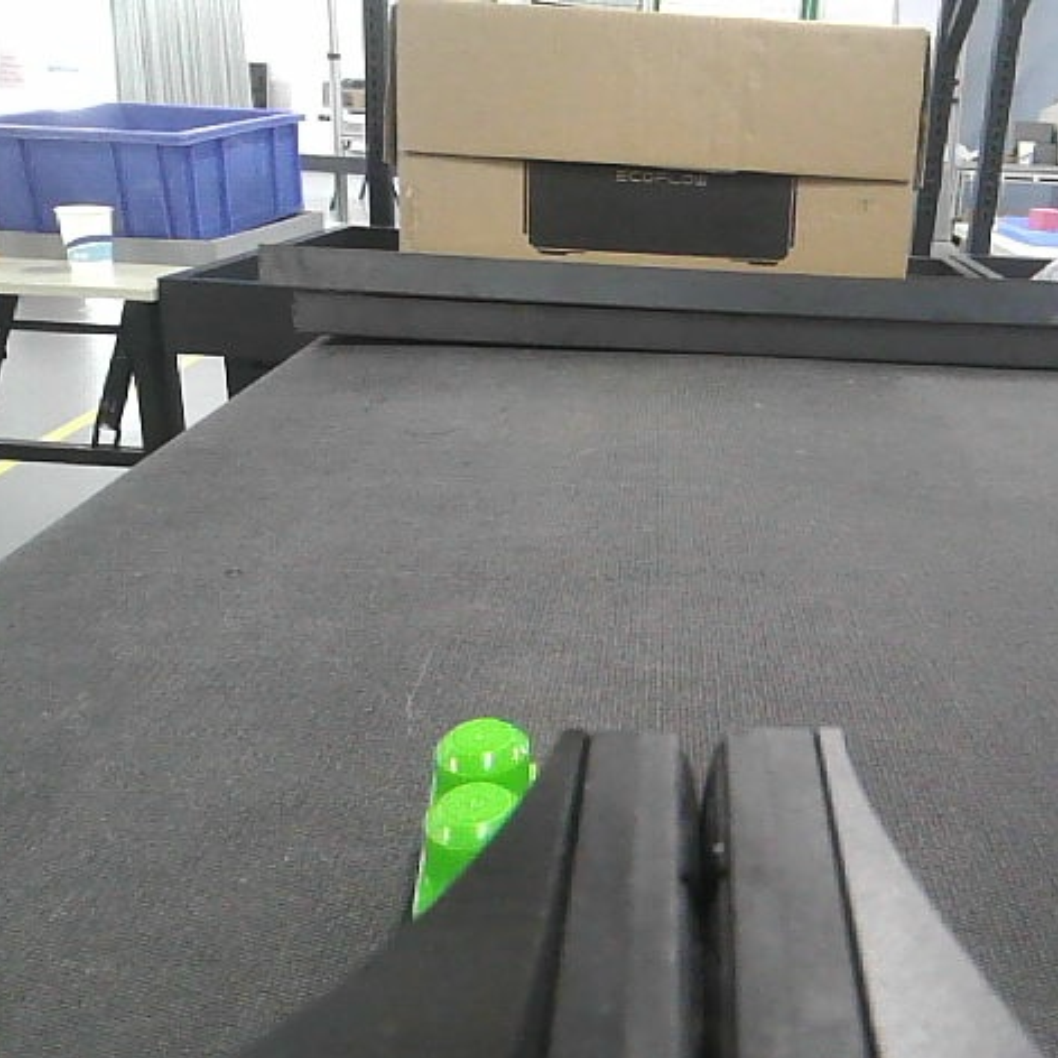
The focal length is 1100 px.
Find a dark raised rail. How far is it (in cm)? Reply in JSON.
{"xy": [841, 326], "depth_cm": 98.8}
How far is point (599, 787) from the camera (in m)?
0.097
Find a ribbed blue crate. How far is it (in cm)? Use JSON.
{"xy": [149, 166], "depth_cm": 147.5}
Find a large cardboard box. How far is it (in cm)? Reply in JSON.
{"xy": [664, 133], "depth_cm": 95.4}
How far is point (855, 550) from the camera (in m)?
0.583
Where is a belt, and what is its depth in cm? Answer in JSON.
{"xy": [931, 563], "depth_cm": 57.2}
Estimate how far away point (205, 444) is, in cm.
71.0
